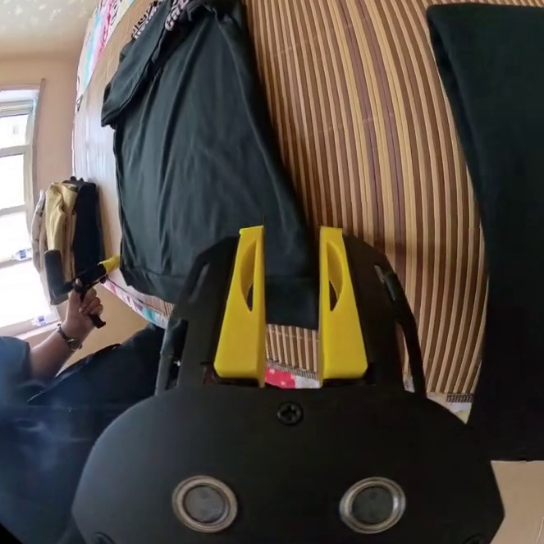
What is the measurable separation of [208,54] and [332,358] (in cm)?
31.2

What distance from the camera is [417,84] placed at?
9.6cm

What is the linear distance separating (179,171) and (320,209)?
19.9cm

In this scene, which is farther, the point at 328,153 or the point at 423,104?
the point at 328,153

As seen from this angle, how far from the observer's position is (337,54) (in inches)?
4.78

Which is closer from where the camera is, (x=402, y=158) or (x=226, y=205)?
(x=402, y=158)

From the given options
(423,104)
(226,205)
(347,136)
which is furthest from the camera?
(226,205)

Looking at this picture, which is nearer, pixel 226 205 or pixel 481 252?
pixel 481 252

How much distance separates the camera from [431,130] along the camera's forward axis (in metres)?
0.104

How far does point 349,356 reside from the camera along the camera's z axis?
0.067 metres

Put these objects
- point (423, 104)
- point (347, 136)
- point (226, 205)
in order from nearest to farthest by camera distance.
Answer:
point (423, 104)
point (347, 136)
point (226, 205)

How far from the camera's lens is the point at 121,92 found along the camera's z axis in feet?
1.052

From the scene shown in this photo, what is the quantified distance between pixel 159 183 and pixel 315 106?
0.849ft

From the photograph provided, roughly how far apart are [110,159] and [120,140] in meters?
0.136

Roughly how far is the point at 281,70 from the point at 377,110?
0.096 metres

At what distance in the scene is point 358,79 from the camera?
0.121 m

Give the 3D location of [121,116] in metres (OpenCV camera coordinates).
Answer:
(-0.334, -0.316, 0.359)

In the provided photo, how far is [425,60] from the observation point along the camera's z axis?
0.084 meters

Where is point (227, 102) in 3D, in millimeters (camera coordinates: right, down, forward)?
(-47, -166, 188)

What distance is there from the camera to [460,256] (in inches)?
4.67

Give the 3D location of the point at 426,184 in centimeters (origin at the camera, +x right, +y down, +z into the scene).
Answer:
(9.9, -5.3, 11.9)

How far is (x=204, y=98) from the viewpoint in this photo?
206mm

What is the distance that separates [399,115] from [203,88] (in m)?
0.215
